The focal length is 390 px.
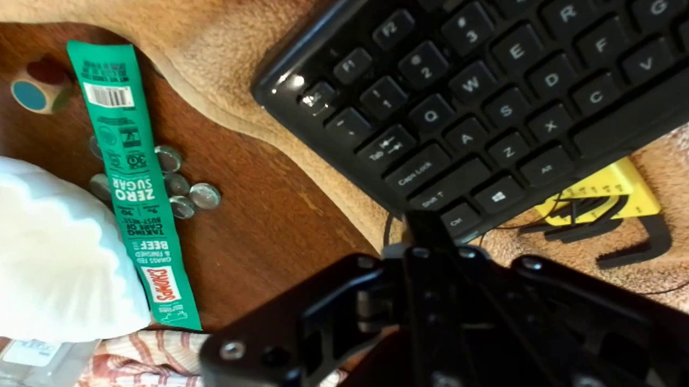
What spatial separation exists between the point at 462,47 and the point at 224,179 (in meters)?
0.167

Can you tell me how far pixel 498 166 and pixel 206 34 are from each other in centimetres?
14.0

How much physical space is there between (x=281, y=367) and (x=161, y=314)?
0.279m

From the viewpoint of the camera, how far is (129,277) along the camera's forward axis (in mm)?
267

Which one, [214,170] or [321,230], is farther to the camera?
[321,230]

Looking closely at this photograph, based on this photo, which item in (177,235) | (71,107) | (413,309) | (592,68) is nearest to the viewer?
(413,309)

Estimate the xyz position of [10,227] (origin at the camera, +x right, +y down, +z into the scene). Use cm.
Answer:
(-22.9, 2.2, 26.8)

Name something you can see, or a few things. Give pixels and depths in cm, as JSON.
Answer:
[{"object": "Ctrl key", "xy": [457, 219], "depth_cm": 19.7}, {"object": "Shift key", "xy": [449, 183], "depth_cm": 18.2}, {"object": "green packet", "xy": [134, 188], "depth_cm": 23.2}]

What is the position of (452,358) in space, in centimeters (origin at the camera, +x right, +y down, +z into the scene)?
(2.0, 3.1, 7.4)

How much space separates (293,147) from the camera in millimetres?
221

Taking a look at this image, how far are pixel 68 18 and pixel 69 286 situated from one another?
211 millimetres

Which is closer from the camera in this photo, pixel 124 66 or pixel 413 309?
pixel 413 309

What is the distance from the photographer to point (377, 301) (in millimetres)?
122

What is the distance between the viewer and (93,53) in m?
0.185

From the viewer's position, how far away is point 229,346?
86 millimetres

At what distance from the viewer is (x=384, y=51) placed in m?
0.143

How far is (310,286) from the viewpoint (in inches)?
4.28

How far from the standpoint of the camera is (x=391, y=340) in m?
0.092
